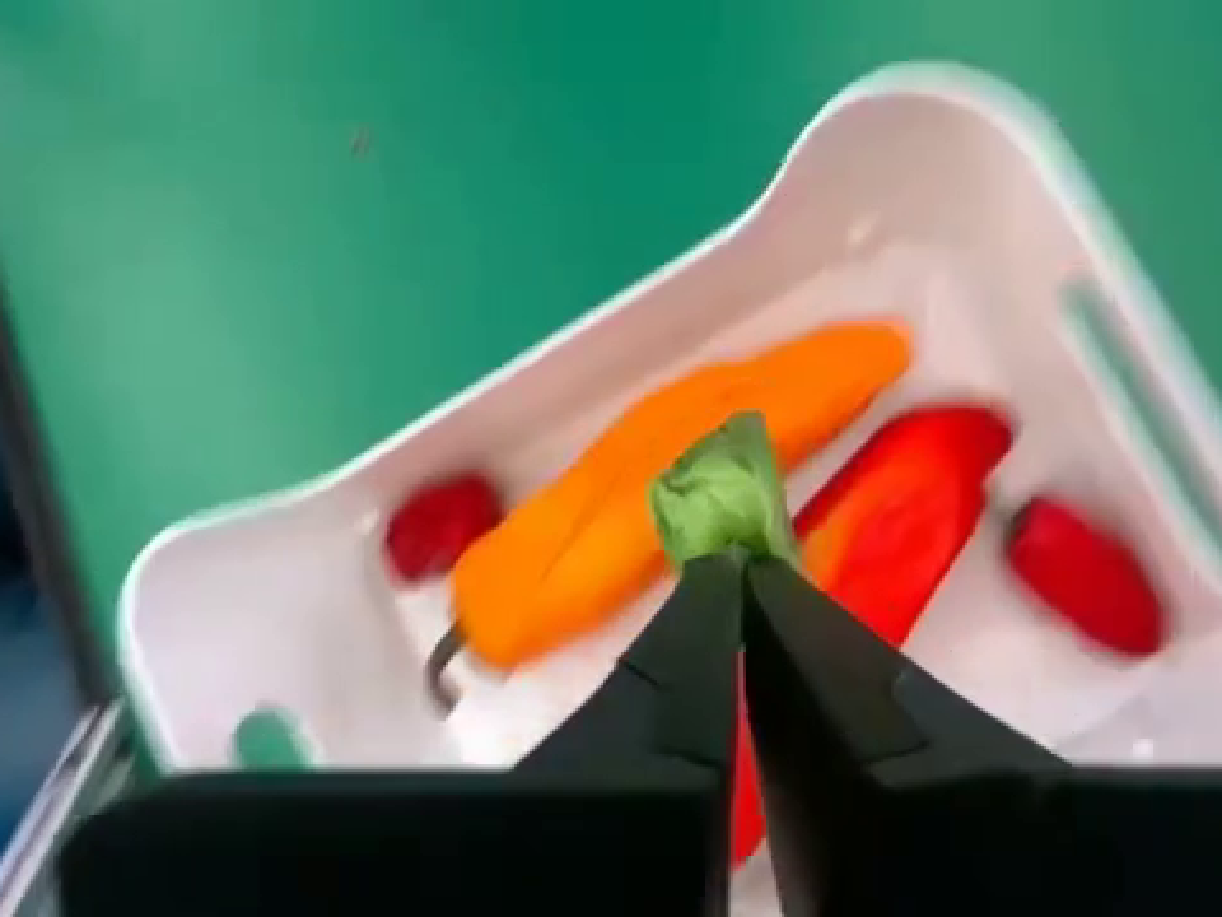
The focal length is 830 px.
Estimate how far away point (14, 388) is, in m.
0.293
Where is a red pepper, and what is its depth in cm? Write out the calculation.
Location: (1075, 564)
Edges: (1014, 520), (1164, 635)
Size in pixels = sqrt((1164 - 1014)^2 + (635 - 520)^2) = 189 px
Physical size: about 3.8 cm
Depth = focal length * physical size / size in pixels = 830 * 3.8 / 189 = 16.7 cm
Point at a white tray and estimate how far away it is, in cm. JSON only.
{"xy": [266, 561], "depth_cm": 19.4}
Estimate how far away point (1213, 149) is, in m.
0.182
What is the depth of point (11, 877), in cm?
23.9
